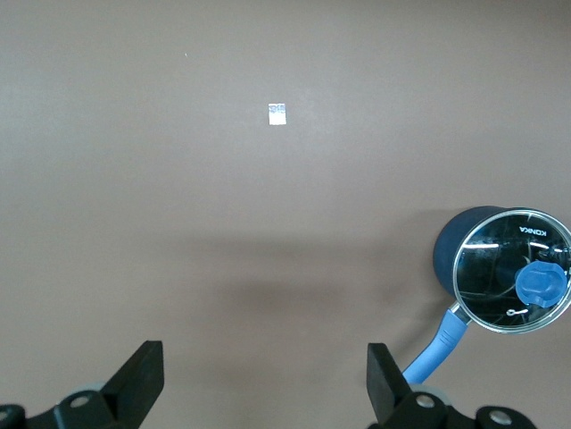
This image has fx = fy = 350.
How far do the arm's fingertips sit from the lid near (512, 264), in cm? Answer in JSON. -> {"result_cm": 43.6}
